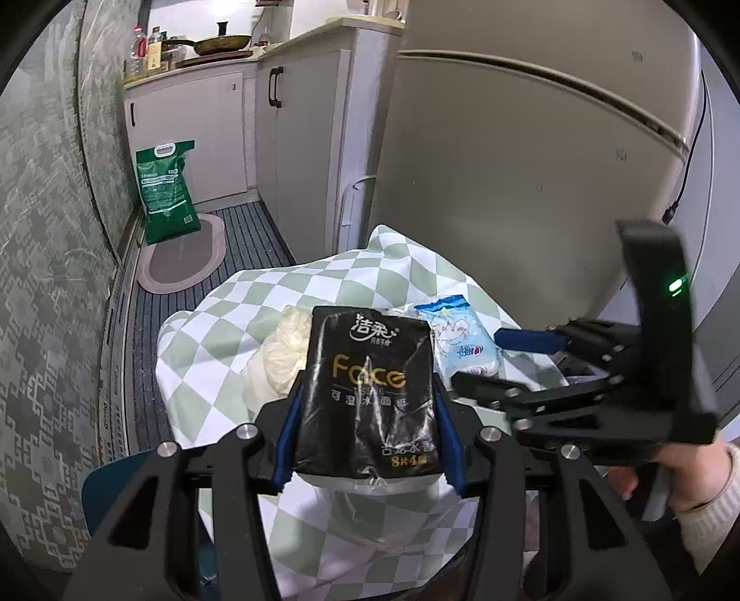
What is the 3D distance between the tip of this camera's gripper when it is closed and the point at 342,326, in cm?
3.1

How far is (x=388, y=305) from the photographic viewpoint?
236 millimetres

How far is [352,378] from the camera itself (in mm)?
106

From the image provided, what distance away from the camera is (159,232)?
961 mm

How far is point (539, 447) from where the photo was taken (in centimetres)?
9.9

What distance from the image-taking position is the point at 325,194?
1.724 feet

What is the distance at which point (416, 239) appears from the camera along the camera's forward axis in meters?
0.447

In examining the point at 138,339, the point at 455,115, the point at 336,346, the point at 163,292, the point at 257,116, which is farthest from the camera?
the point at 257,116

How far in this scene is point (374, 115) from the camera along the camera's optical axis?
42.0 cm

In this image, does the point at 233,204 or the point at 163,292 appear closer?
the point at 163,292

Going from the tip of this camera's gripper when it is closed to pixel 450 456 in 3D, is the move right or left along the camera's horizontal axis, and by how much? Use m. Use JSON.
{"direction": "right", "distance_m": 0.027}

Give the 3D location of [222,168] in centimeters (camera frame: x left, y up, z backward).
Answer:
(66.7, 63.8, -108.1)

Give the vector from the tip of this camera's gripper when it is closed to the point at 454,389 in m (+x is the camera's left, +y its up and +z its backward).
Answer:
(-0.058, -0.019, -0.042)

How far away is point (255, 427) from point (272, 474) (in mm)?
17

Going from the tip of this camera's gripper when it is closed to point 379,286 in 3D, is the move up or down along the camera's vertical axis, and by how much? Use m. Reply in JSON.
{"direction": "up", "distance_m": 0.051}

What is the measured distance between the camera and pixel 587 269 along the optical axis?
0.677ft

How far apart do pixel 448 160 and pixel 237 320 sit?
0.311 metres

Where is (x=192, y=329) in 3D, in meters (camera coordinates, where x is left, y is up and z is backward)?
(0.135, -0.019, -0.191)

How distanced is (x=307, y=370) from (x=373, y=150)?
481 mm

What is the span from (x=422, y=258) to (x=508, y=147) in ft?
0.514

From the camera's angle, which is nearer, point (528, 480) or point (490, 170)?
point (528, 480)

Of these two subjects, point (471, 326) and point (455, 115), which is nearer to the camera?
point (471, 326)

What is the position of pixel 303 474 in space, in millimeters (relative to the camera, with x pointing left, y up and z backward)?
(20, -55, -79)

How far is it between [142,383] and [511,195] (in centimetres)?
88.3

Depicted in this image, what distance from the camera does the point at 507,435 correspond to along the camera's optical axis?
7.4 centimetres

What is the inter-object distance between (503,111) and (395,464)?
321 mm

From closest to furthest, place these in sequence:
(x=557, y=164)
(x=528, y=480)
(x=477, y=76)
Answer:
(x=528, y=480) < (x=557, y=164) < (x=477, y=76)
